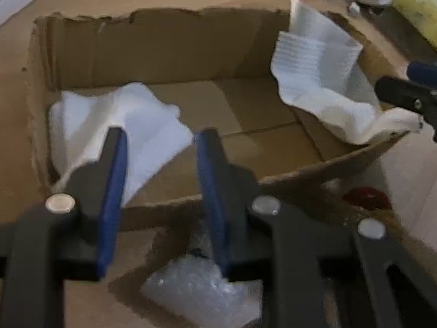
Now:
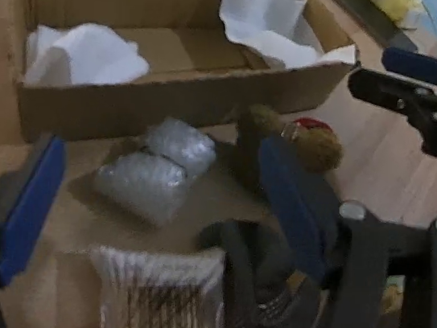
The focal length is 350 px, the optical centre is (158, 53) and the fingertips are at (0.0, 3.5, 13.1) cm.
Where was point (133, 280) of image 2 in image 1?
out of view
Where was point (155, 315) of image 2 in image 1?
out of view
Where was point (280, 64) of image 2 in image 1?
[340, 132]
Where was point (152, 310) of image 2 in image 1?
out of view
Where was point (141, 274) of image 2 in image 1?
out of view
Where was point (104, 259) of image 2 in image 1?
out of view
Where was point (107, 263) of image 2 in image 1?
out of view
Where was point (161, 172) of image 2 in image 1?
[219, 283]
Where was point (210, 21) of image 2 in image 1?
[258, 71]
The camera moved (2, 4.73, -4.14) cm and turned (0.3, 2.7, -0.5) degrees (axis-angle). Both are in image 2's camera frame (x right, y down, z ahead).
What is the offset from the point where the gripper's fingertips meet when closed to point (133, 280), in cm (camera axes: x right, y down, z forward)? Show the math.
In image 1: out of view, so can't triangulate
Depth ≈ 13.9 cm
Right of the camera ≈ -1.2 cm
Down from the camera ≈ 10.6 cm
From the fingertips = (right, down, depth) - fingertips = (-1.2, 10.6, 13.9) - (0.0, 3.5, 13.1) = (-1.2, 7.1, 0.8) cm
Is that point where the fingertips would close? no
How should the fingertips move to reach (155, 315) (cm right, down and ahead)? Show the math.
In image 1: out of view, so can't triangulate
Depth ≈ 12.7 cm
Right of the camera ≈ -0.1 cm
Down from the camera ≈ 11.9 cm
From the fingertips = (right, down, depth) - fingertips = (-0.1, 11.9, 12.7) - (0.0, 3.5, 13.1) = (-0.1, 8.4, -0.4) cm
Is that point where the fingertips would close? no
